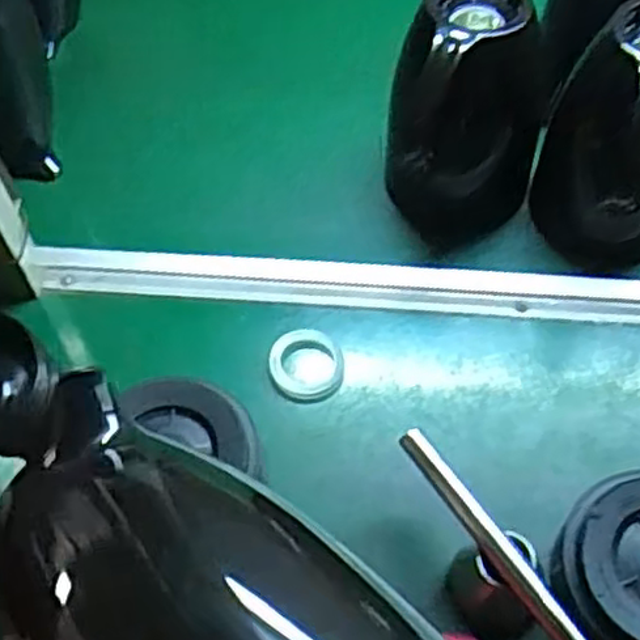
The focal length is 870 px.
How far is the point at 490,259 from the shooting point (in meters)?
0.714

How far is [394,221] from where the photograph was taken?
749mm

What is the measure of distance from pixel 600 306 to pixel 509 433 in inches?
5.21

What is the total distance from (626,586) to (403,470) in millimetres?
168

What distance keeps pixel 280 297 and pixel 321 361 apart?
71mm

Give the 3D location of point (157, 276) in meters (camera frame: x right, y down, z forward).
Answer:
(-0.135, -0.036, 0.723)

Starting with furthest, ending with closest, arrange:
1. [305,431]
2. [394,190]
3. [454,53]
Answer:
[394,190]
[305,431]
[454,53]

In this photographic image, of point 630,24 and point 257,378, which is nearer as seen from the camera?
point 630,24

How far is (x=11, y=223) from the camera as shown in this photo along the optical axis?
26.35 inches

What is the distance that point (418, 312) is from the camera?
0.696 meters

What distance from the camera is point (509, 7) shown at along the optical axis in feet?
2.028

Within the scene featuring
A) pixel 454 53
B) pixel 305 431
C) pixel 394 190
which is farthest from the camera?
pixel 394 190

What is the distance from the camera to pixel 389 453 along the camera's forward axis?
2.078 feet

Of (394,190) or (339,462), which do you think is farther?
(394,190)

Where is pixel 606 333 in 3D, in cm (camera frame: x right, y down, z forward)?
(22.2, 1.0, 67.6)

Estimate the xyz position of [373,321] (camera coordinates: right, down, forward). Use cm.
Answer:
(4.2, 0.1, 68.9)

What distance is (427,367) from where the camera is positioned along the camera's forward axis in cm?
66.8

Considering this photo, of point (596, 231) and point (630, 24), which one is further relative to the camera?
point (596, 231)

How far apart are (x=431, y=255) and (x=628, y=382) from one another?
18.9 centimetres

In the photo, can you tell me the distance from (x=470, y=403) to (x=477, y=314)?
0.079 metres

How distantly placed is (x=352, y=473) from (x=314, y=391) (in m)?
0.070

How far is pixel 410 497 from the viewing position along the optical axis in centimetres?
61.5

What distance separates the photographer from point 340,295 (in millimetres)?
705
